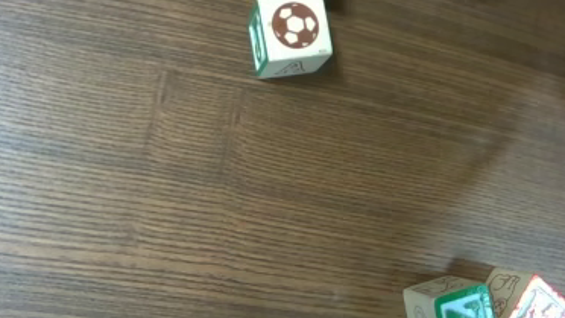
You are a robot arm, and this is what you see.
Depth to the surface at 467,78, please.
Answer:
about 27.5 cm
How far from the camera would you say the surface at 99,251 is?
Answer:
about 22.1 cm
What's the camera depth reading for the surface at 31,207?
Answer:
about 21.7 cm
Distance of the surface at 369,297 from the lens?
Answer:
about 24.6 cm
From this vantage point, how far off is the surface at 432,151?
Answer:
about 26.4 cm
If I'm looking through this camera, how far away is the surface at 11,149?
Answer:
about 21.9 cm
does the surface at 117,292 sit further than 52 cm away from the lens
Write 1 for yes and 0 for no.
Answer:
0
